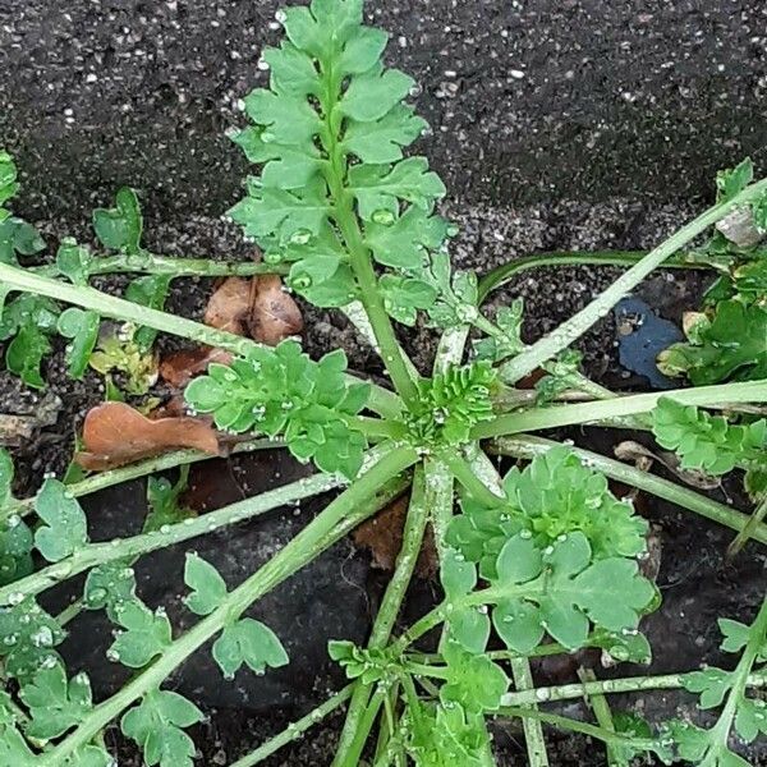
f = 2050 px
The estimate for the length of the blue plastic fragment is 0.016 metres.
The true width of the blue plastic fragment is 0.010 metres.
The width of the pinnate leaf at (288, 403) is 0.011 metres.
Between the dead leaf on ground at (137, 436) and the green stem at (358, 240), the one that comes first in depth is the green stem.
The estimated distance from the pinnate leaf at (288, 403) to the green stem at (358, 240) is 0.024 metres.
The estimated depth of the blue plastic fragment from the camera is 0.332 metres.
